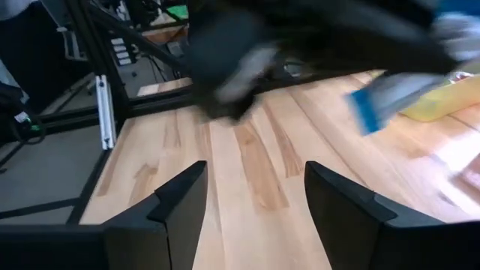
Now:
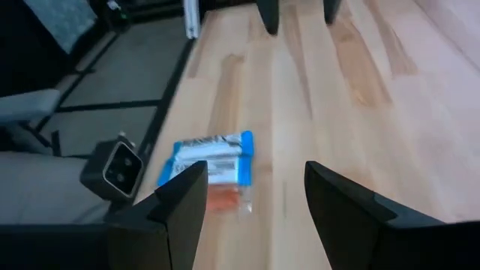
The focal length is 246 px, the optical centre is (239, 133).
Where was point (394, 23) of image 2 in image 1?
[285, 125]
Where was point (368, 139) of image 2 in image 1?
[270, 246]
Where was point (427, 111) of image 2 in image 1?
hidden
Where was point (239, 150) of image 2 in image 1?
out of view
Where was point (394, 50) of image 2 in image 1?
[287, 150]
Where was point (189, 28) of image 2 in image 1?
[104, 138]
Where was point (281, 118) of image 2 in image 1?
hidden
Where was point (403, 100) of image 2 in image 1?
[296, 199]
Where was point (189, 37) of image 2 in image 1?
[104, 147]
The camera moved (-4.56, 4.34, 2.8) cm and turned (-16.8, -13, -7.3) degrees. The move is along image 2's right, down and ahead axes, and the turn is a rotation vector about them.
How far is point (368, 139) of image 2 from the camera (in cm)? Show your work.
Same point in image 1: (270, 246)
Lens distortion: small
Corrected for the turn = (270, 246) rotated by (16.8, 13, 7.3) degrees = (314, 176)
Disparity in x = 314 - 368 = -54 px
Pixels from centre = 314 - 239 = 75 px
Depth = (focal length × move right - pixels from centre × move ahead) / disparity = (246 × (-4.56) - 75 × 2.8) / (-54) = (-1121.76 - 210) / (-54) = -1331.76 / (-54) = 24.7 cm
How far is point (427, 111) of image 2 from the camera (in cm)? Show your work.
Same point in image 1: hidden, so can't triangulate
Depth ≈ 25.1 cm
